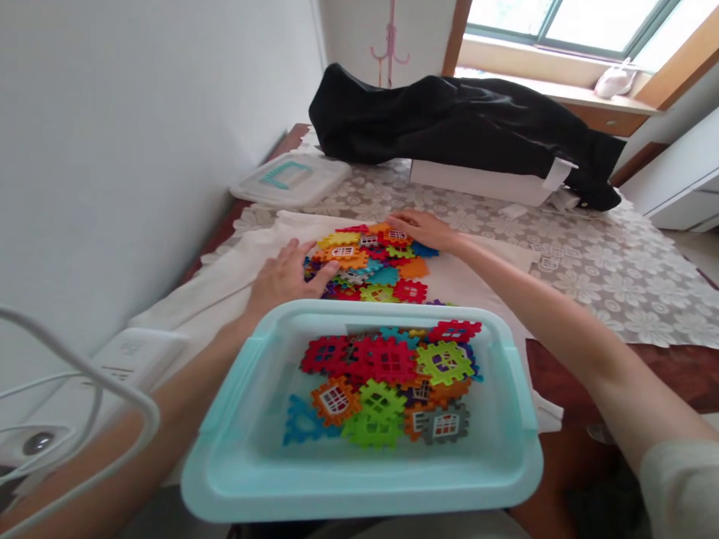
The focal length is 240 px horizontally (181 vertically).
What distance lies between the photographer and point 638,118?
1.239 metres

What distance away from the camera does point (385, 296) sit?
376mm

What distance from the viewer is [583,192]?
0.445 meters

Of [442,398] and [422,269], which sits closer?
[442,398]

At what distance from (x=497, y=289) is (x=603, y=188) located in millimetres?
488

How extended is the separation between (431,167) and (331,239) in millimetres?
365

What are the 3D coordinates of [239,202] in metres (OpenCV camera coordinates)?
(-0.226, -0.176, 0.547)

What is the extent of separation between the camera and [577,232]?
0.463 metres

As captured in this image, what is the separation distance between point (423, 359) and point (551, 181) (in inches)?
20.17

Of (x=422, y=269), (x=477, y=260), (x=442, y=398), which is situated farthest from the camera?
(x=422, y=269)

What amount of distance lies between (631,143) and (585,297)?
2.494 meters

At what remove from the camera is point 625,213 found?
1.674 feet

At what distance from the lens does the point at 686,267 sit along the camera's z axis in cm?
38.7

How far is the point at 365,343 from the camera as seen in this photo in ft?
0.941

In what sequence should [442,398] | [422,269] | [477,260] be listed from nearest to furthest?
[442,398] → [477,260] → [422,269]

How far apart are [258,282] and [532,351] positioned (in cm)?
41.2

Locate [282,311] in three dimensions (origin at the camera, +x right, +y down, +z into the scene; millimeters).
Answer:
(-68, 51, 254)

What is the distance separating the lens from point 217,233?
499 mm

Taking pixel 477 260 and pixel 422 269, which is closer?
pixel 477 260

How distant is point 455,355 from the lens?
254 mm

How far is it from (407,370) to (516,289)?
18.2 cm

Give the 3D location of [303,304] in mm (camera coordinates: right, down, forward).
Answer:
(-50, 44, 255)
